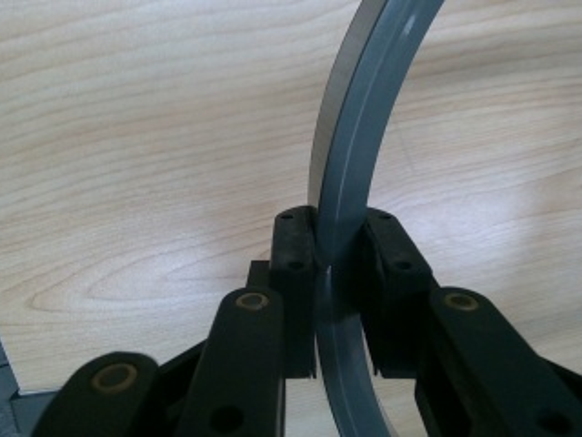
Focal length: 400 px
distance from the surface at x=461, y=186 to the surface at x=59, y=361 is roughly 233 mm
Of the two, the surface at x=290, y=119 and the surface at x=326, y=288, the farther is the surface at x=290, y=119.
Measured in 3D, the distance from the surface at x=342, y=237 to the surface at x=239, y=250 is 122 mm.
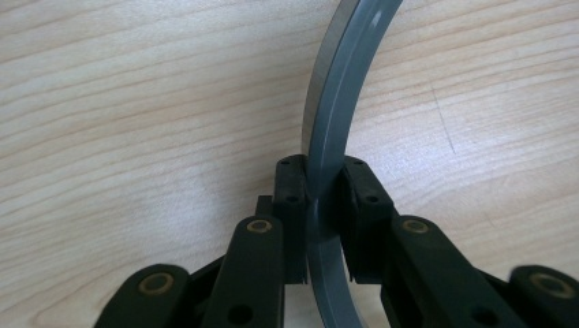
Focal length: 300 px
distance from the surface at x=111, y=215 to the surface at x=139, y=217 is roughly 12 mm
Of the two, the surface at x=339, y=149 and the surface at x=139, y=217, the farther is the surface at x=139, y=217.
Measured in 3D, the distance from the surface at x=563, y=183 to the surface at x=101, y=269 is 228 mm.
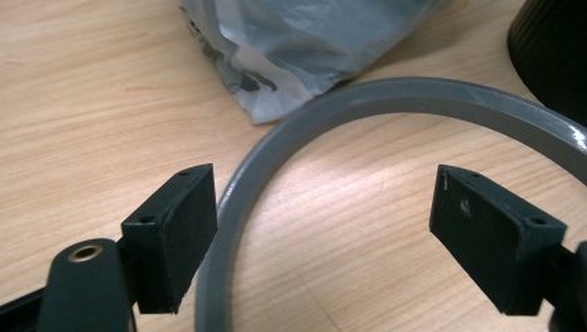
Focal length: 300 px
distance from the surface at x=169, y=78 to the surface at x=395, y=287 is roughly 204 mm
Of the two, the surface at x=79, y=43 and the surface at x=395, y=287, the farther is the surface at x=79, y=43.
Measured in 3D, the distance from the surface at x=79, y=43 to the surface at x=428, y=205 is 285 mm.
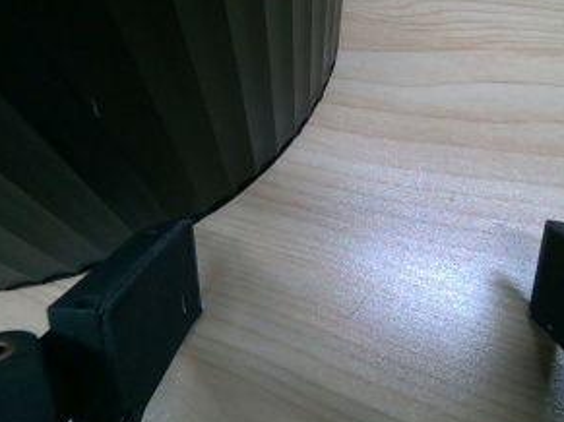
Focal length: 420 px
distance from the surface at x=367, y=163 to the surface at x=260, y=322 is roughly 53 mm
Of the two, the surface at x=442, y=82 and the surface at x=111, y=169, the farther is the surface at x=442, y=82.
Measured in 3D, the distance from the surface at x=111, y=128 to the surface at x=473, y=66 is 115 mm.
